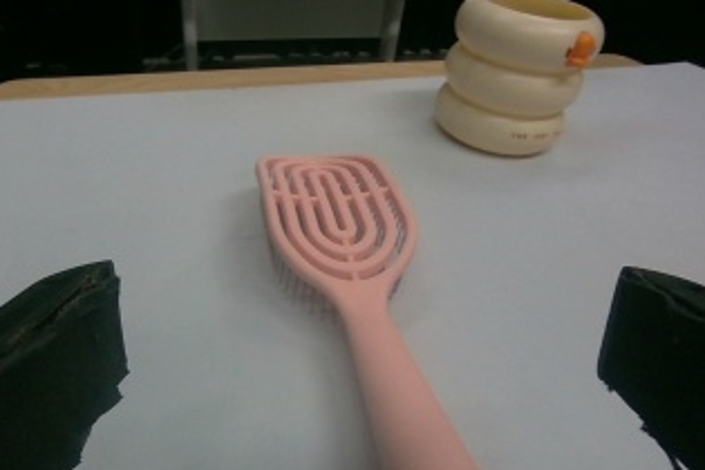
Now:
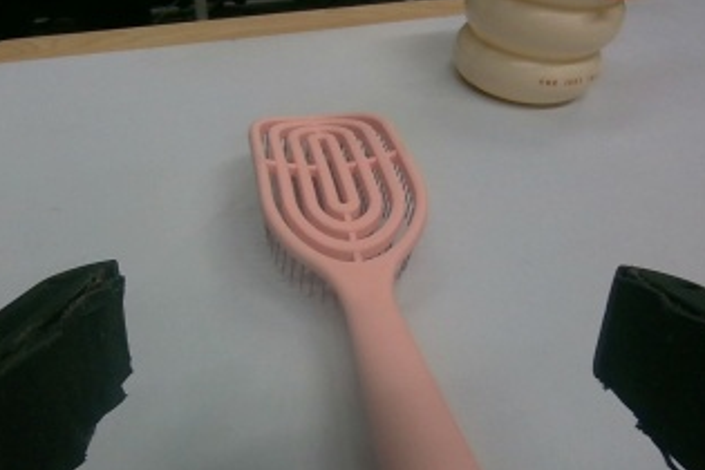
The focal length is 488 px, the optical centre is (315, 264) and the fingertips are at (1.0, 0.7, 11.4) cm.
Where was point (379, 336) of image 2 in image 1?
[377, 344]
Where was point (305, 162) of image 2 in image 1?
[307, 194]
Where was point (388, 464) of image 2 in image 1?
[389, 451]
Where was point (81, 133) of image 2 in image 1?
[93, 164]
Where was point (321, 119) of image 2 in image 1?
[318, 159]
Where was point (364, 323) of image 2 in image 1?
[363, 334]
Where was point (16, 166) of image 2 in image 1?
[32, 192]
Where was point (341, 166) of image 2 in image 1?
[339, 199]
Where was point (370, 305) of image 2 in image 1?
[368, 319]
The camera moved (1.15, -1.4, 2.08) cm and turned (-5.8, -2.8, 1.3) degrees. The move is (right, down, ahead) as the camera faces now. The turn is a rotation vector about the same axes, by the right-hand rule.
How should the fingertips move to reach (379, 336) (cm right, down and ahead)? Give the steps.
Match in image 1: (377, 344)
Lens distortion: small
Corrected for the turn = (377, 344) rotated by (5.8, 2.8, -1.3) degrees = (402, 293)
Disparity in y = 293 − 336 = -43 px
Pixels from centre = 293 − 264 = 29 px
Depth = (focal length × move down − pixels from centre × move ahead) / disparity = (488 × (-1.4) − 29 × 2.08) / (-43) = (-683.2 − 60.32) / (-43) = -743.52 / (-43) = 17.3 cm
Right of the camera = (x − centre x) × depth / focal length = (379 − 315) × 17.3 / 488 = 2.3 cm
Down from the camera = (y − centre y) × depth / focal length = (336 − 264) × 17.3 / 488 = 2.6 cm
From the fingertips = (right, down, depth) − fingertips = (2.3, 2.6, 17.3) − (1.0, 0.7, 11.4) = (1.3, 1.9, 5.9) cm
Between the fingers? no
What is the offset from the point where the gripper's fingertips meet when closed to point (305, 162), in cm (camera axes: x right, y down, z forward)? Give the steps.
Match in image 1: (307, 194)
Lens distortion: small
Corrected for the turn = (307, 194) rotated by (5.8, 2.8, -1.3) degrees = (329, 143)
Disparity in x = 329 − 305 = 24 px
Pixels from centre = 329 − 315 = 14 px
Depth = (focal length × move right − pixels from centre × move ahead) / disparity = (488 × 1.15 − 14 × 2.08) / 24 = (561.2 − 29.12) / 24 = 532.08 / 24 = 22.2 cm
Right of the camera = (x − centre x) × depth / focal length = (305 − 315) × 22.2 / 488 = -0.5 cm
Down from the camera = (y − centre y) × depth / focal length = (162 − 264) × 22.2 / 488 = -4.6 cm
From the fingertips = (right, down, depth) − fingertips = (-0.5, -4.6, 22.2) − (1.0, 0.7, 11.4) = (-1.5, -5.3, 10.8) cm
Between the fingers? no
